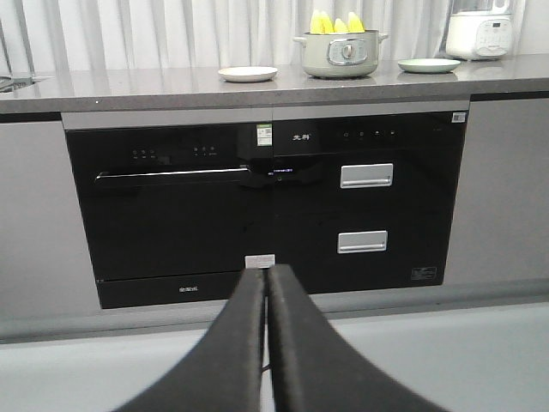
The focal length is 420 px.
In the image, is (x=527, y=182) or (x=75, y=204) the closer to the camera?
(x=75, y=204)

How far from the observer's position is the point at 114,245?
4.410 ft

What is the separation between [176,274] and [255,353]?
1.39 meters

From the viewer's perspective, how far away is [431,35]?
1.80m

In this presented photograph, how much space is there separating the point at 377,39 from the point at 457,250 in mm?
759

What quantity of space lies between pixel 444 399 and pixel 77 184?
1.22m

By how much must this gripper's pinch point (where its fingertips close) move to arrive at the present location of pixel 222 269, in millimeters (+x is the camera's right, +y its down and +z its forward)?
(-143, 240, 1302)

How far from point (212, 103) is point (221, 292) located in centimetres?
64.9

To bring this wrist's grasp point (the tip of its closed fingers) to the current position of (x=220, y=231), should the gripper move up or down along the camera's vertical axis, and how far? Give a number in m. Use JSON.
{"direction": "down", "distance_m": 0.105}

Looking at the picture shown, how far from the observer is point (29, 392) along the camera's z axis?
1257mm

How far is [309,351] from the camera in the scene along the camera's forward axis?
0.08 metres

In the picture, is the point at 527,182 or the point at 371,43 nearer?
the point at 371,43

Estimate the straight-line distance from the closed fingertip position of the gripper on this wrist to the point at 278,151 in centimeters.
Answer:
117.1

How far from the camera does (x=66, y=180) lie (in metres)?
1.25

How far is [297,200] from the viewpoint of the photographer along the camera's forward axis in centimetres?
135.2

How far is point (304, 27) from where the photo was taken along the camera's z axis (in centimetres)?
175.2

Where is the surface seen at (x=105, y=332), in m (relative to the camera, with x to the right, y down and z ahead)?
(-0.555, 0.496, 1.484)

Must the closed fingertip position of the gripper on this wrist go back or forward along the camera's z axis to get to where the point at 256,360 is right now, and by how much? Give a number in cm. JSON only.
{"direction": "back", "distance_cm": 4.7}

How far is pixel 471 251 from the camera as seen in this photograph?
58.34 inches

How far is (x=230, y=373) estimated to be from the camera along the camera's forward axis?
0.07 metres

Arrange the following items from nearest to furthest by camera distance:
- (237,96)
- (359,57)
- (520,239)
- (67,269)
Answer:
(237,96), (359,57), (67,269), (520,239)

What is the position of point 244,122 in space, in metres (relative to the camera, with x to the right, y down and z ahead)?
(-0.059, -0.195, 1.237)

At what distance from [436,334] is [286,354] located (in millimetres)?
1559

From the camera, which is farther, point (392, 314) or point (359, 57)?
point (392, 314)

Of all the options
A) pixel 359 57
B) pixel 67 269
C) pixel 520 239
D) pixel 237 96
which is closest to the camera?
pixel 237 96

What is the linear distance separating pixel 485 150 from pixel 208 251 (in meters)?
0.93

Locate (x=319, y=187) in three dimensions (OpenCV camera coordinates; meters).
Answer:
(0.171, -0.005, 1.341)
